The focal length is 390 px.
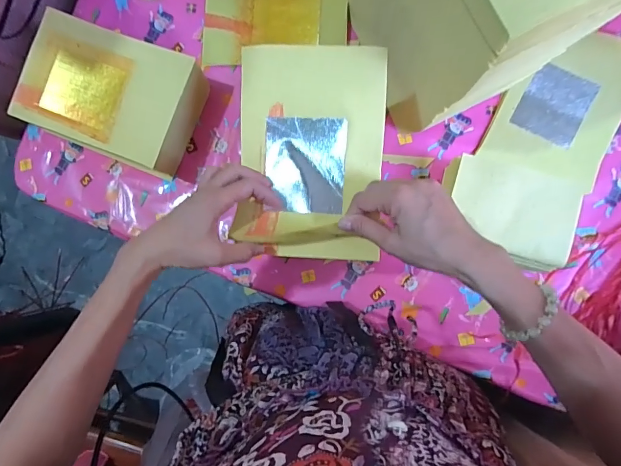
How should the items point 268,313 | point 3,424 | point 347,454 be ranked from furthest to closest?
point 268,313, point 3,424, point 347,454

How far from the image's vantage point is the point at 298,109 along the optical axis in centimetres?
44.1

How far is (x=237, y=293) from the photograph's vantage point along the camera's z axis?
1382 mm

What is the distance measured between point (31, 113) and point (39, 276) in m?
1.115

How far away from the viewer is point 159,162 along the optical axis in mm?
537

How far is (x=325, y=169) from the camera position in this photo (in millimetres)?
447

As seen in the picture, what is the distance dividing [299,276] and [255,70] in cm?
31.0

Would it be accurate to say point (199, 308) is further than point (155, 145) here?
Yes

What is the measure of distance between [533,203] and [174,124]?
0.495m

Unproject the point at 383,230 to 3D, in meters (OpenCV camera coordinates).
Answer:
(0.067, -0.003, 0.366)

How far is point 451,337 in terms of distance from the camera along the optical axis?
0.600 m

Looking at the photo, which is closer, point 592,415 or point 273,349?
point 592,415

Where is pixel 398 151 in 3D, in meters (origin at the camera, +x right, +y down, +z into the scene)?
(0.134, -0.126, 0.614)

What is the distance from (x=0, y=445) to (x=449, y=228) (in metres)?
0.402

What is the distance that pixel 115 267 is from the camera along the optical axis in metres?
0.351

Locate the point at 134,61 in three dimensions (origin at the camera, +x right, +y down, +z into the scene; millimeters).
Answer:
(-245, -239, 535)

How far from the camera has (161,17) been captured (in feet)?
2.066

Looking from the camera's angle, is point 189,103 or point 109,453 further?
point 109,453

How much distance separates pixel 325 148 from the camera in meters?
0.445

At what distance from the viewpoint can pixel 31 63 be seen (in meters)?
0.531

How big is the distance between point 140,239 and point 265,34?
0.426m

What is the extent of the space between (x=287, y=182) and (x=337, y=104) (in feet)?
0.335

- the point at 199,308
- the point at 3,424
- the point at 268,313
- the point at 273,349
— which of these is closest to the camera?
the point at 3,424
